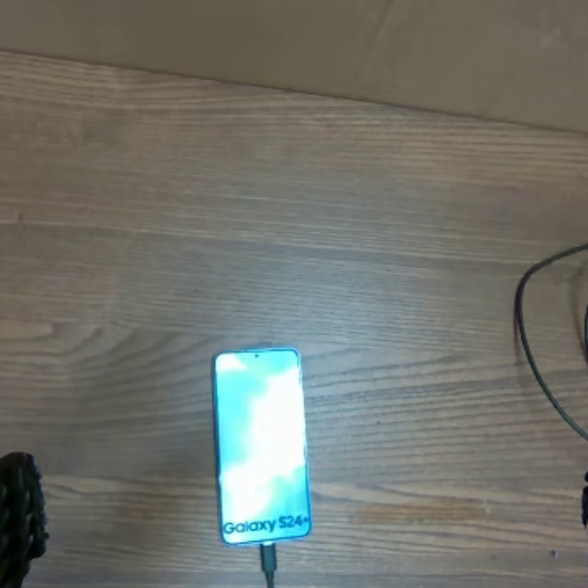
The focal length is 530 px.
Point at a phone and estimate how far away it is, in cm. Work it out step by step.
Pixel: (257, 374)
Edges: (256, 349), (267, 542)
Size in pixels = √((267 − 256)² + (542 − 349)²) = 193 px
Physical size ≈ 16.0 cm
Depth = focal length × physical size ÷ size in pixels = 530 × 16.0 ÷ 193 = 43.9 cm
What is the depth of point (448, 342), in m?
0.510
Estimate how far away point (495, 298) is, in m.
0.528
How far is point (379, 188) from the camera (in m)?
0.534
